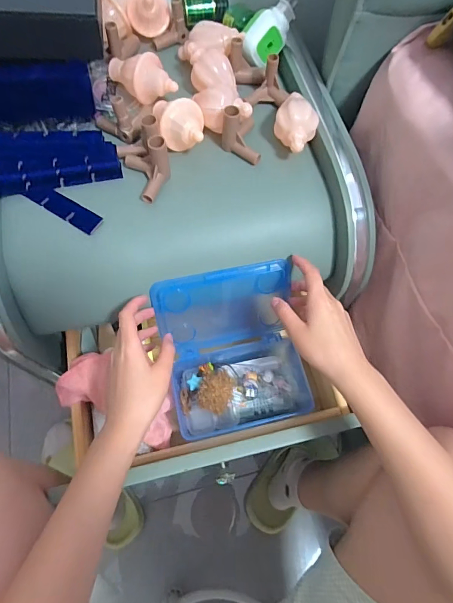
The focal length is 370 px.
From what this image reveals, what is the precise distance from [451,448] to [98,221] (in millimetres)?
429

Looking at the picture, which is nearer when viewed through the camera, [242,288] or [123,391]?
[123,391]

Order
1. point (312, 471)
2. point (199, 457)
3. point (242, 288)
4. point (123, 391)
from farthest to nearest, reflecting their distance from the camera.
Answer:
point (312, 471), point (242, 288), point (199, 457), point (123, 391)

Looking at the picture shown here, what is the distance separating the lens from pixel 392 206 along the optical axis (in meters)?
0.436

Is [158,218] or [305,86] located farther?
[305,86]

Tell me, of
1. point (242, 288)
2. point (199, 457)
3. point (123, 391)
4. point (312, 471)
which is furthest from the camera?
point (312, 471)

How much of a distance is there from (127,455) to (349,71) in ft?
1.653

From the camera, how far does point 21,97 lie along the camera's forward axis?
1.377 ft

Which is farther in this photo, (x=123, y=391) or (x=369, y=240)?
(x=369, y=240)

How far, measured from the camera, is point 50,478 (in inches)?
16.16

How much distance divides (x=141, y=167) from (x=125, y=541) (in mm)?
645

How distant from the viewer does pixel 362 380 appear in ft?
1.109

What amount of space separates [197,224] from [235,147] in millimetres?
102

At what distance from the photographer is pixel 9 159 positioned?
41.2 centimetres

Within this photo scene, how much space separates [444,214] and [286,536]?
2.115 feet

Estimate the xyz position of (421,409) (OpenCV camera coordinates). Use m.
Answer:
(0.240, 0.133, 0.460)

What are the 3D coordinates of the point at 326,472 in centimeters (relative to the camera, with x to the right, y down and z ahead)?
(14.1, 24.2, 53.0)

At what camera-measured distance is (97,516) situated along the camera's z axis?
30.1 centimetres

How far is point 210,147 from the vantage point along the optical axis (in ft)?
1.500

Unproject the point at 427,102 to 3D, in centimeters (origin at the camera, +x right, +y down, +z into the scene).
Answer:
(20.7, -20.6, 38.7)

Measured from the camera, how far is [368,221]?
0.430 m

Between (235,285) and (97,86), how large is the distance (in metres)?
0.306

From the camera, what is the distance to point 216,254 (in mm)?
458
